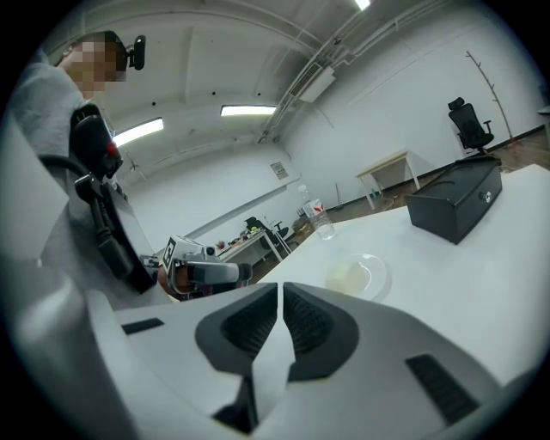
Seen from the camera, of the plate at (357, 276) and the spot at pixel (195, 161) the further one is the spot at pixel (195, 161).
Seen from the camera, of the spot at pixel (194, 132) and the spot at pixel (303, 224) the further one is the spot at pixel (303, 224).
Seen from the camera, of the spot at pixel (305, 151) and the spot at pixel (362, 240) the further one is the spot at pixel (305, 151).
